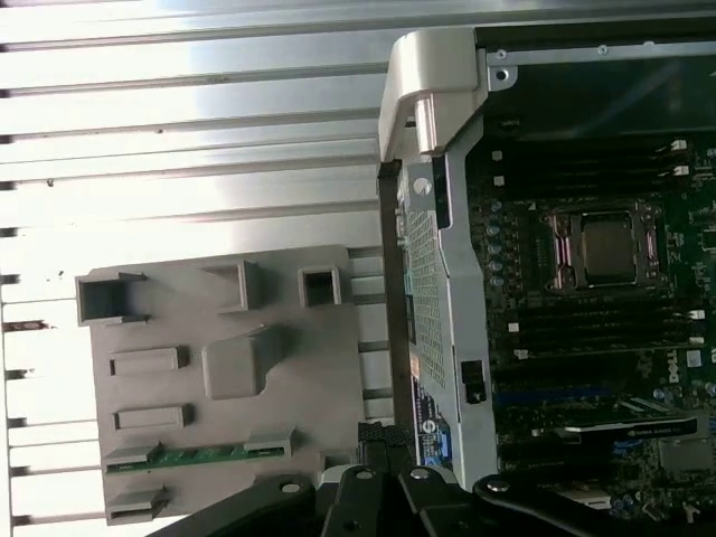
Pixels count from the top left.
**Question:** what depth is point (695, 35) at
**Answer:** The camera is 21.4 centimetres from point (695, 35).

**Question:** Find the distance between point (336, 412) and the camera.
**Answer:** Roughly 36.3 centimetres.

**Question:** I'm trying to figure out if point (426, 219) or point (131, 503) is closer to the camera. Which?
**Answer:** Going with point (426, 219).

**Question:** i need the depth for point (220, 138)
**Answer:** About 37.6 centimetres.

**Question:** Which is the far one, point (320, 165) or point (612, 37)?
**Answer:** The more distant is point (320, 165).

